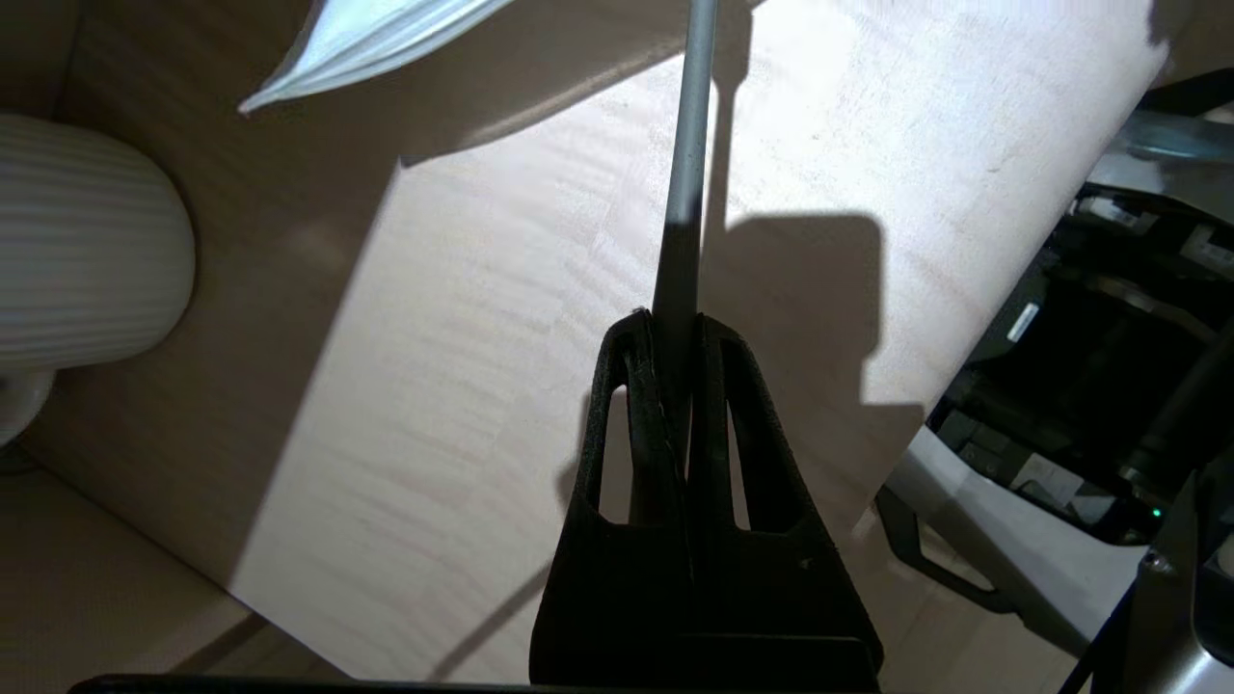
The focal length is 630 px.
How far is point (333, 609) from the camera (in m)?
0.256
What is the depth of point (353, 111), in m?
0.224
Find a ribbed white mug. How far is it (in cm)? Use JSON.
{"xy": [96, 232], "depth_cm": 20.5}
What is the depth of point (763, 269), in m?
0.203
